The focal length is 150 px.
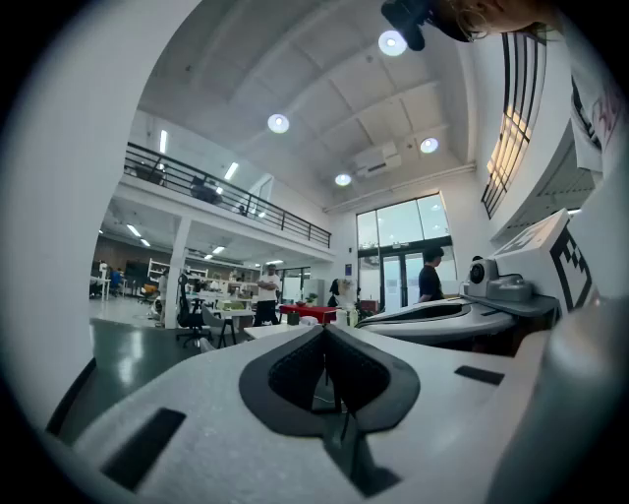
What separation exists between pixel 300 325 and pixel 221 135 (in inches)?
197.80

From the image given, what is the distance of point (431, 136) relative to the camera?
3310 mm

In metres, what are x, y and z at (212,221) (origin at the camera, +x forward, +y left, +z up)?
(2.876, 2.350, 0.670)

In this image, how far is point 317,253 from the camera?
5.54 meters

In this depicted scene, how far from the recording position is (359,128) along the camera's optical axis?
3.70 m

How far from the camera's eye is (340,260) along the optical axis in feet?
19.90

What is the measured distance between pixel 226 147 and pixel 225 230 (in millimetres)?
2477

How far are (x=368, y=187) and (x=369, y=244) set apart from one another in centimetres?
224.0

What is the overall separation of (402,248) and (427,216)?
4.661ft

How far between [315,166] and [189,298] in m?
5.37

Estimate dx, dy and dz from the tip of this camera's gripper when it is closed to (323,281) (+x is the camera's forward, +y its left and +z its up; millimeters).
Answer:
(6217, -229, -1200)

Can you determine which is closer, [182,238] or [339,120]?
[182,238]

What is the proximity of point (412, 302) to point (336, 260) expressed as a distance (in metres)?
3.27

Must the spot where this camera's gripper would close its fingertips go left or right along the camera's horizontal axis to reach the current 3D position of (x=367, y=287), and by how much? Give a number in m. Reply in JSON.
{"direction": "right", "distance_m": 1.784}

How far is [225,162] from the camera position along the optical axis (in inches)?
181.57

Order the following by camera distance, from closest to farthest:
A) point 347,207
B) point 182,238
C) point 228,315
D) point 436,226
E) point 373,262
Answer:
1. point 182,238
2. point 228,315
3. point 436,226
4. point 373,262
5. point 347,207

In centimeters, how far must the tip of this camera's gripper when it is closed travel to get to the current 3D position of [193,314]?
283.2

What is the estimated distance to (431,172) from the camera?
4077mm

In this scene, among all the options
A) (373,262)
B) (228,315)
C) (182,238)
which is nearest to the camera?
(182,238)

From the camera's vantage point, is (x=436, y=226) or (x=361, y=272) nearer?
(x=436, y=226)

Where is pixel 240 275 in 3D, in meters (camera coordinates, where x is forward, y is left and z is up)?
(3.435, 1.944, -0.577)

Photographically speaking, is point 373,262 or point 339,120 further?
point 373,262

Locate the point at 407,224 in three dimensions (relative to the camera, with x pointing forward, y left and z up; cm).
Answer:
(473.8, -312.8, 95.3)

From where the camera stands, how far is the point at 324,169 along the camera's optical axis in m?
5.04

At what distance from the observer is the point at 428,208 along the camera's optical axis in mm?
4333

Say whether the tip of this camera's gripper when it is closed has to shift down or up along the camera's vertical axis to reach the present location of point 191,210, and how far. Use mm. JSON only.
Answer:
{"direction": "up", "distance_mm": 935}

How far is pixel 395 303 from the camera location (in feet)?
14.82
